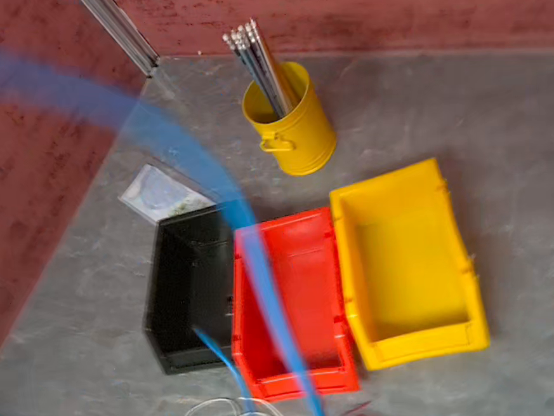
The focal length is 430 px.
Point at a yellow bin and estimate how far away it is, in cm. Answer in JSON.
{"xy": [299, 138], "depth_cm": 55.4}
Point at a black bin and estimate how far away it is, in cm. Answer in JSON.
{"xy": [190, 297], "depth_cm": 59.0}
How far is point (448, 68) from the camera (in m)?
0.602
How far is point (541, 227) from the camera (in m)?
0.462
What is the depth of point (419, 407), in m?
0.432
